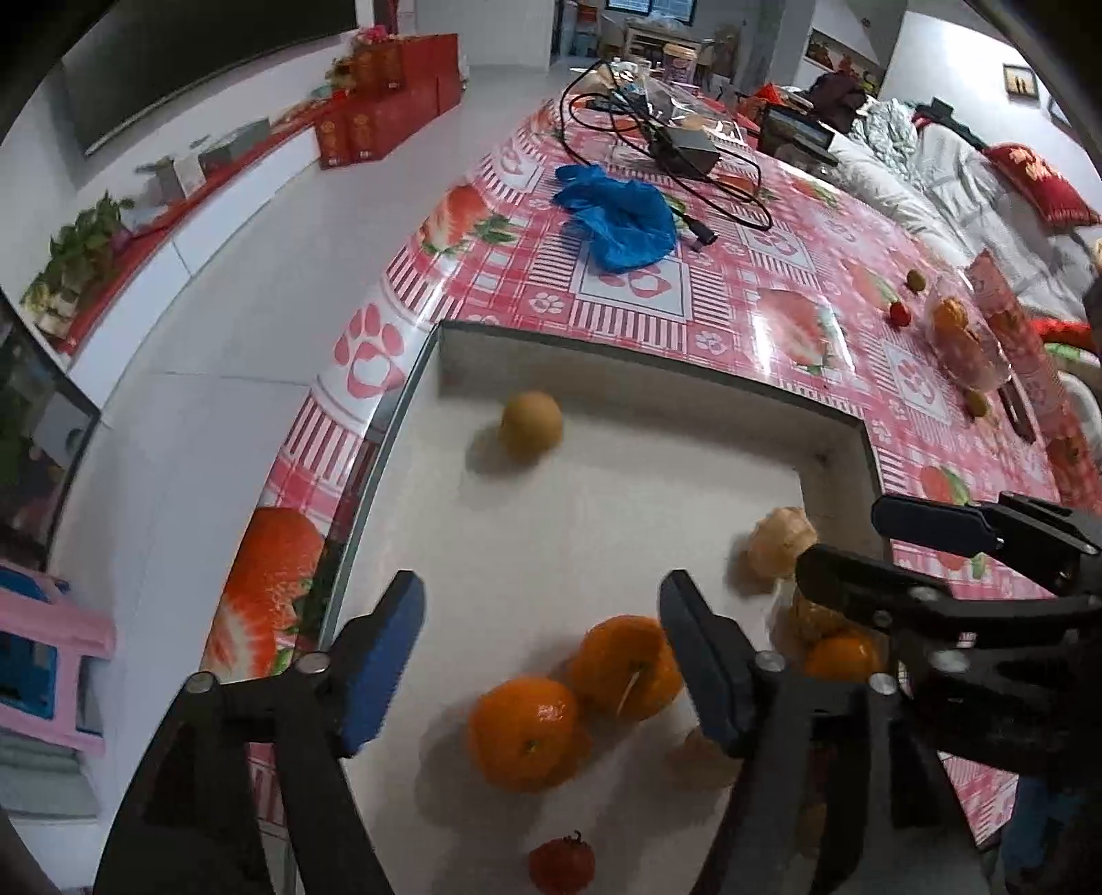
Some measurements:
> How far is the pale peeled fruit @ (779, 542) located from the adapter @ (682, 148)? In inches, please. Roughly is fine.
~15 in
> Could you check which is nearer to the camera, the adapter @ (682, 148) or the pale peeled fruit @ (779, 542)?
the pale peeled fruit
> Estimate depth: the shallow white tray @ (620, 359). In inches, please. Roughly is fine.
~7 in
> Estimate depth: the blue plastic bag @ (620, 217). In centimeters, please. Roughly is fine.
~26 cm
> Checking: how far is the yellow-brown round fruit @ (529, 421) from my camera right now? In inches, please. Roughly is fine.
~6 in
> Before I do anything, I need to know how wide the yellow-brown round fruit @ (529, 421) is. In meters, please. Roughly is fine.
~0.03 m
